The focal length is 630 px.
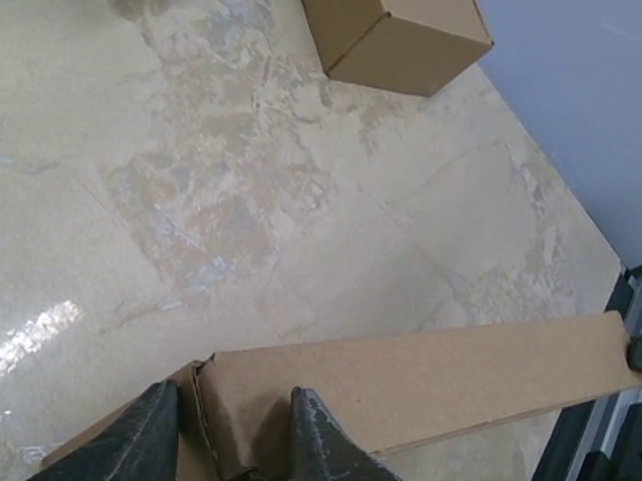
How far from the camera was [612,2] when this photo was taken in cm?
55.5

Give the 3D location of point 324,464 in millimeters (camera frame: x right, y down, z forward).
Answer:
(1, 34, 94)

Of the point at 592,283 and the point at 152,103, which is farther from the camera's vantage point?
the point at 592,283

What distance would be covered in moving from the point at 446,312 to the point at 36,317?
0.841ft

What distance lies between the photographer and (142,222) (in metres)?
0.30

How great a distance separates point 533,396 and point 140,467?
147 millimetres

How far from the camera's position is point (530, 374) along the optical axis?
0.680 ft

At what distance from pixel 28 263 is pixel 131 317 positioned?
0.05 meters

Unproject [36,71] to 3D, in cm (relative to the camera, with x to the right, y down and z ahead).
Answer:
(-13.8, -8.2, 29.9)

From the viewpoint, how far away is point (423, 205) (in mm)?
443

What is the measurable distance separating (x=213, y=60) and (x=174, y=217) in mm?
115

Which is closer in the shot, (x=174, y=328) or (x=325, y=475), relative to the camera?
(x=325, y=475)

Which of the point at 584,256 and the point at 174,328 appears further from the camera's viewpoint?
the point at 584,256

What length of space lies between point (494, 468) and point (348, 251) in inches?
6.24

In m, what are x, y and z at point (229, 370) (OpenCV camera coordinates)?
(-0.021, 0.030, 0.141)

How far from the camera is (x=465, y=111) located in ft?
1.74

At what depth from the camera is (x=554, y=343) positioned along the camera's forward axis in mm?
223

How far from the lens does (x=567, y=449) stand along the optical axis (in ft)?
1.41

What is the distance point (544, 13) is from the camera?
58.4 cm

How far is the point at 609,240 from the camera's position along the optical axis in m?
0.65

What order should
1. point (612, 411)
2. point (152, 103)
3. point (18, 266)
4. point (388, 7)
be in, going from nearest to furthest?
1. point (18, 266)
2. point (152, 103)
3. point (388, 7)
4. point (612, 411)

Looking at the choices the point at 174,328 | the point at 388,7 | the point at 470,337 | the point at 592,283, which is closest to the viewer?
the point at 470,337

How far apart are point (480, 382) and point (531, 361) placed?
0.096 ft
